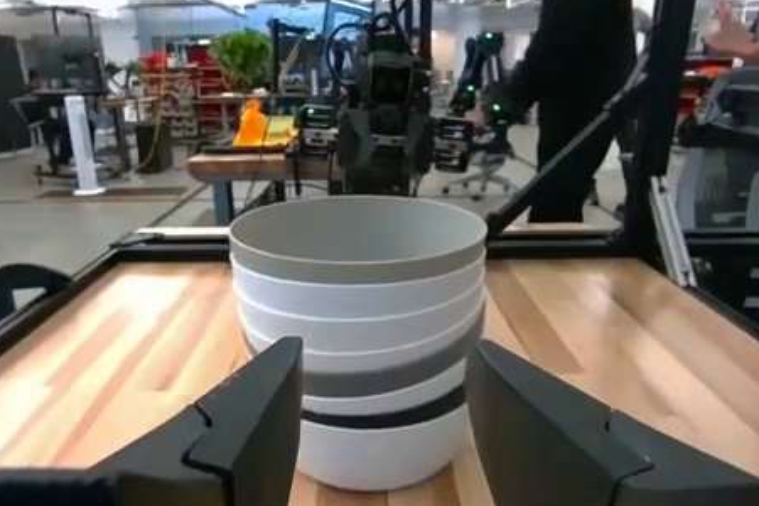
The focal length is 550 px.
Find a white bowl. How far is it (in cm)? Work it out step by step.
Position in the image: (285, 297)
Opposite edges: (237, 288), (475, 283)
Apparent size = √((475 − 237)² + (288 − 283)²) = 238 px
Real size ≈ 13.5 cm
Distance = focal length × real size / apparent size = 550 × 13.5 / 238 = 31.2 cm
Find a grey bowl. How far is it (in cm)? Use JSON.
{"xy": [358, 238], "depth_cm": 40.5}
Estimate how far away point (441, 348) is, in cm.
31.1
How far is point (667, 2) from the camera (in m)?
0.65
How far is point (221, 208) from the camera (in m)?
1.85
